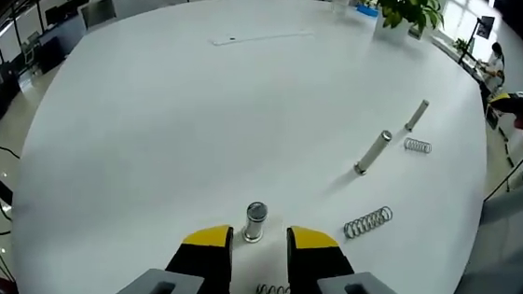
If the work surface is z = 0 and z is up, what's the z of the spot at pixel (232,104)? Around 0mm
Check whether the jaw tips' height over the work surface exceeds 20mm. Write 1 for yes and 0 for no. 1
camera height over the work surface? Around 163mm
